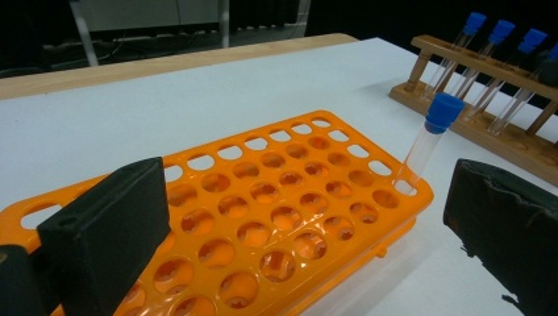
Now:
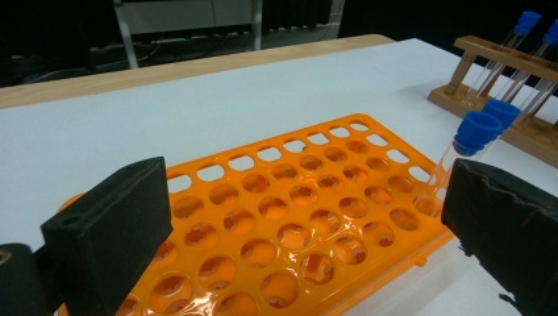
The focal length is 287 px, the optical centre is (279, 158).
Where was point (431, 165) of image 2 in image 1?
[389, 158]
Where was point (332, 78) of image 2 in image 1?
[297, 76]
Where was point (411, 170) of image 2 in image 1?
[370, 164]
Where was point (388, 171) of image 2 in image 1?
[349, 166]
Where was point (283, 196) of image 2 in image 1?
[244, 195]
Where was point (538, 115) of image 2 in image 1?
[488, 109]
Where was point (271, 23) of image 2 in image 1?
[239, 21]
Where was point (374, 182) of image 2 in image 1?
[335, 177]
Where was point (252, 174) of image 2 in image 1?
[212, 173]
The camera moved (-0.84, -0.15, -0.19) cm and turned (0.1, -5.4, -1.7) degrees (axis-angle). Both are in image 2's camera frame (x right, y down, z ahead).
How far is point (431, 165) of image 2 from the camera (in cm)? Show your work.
Same point in image 1: (389, 158)
Lens distortion: small
Corrected for the turn = (389, 158) rotated by (-0.1, 5.4, 1.7) degrees = (421, 162)
Shift in x = 421 - 431 = -10 px
Pixels from centre = 421 - 279 = 142 px
Depth = (focal length * move right - pixels from centre * move ahead) / shift = (287 * (-0.84) - 142 * (-0.19)) / (-10) = (-241.08 - (-26.98)) / (-10) = -214.1 / (-10) = 21.4 cm
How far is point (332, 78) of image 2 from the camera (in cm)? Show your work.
Same point in image 1: (297, 76)
Lens distortion: small
Corrected for the turn = (297, 76) rotated by (-0.1, 5.4, 1.7) degrees = (327, 77)
Shift in x = 327 - 332 = -5 px, too small to triangulate
Depth ≈ 42.7 cm
